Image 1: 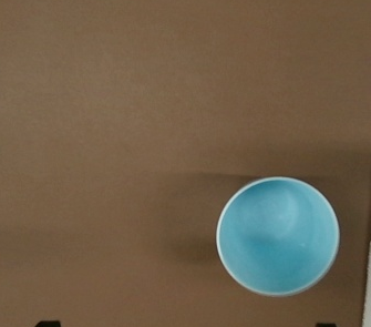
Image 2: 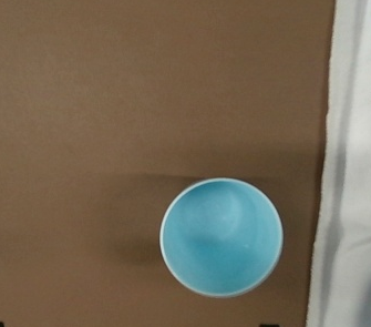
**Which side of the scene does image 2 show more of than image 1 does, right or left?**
right

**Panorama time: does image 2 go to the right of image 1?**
yes

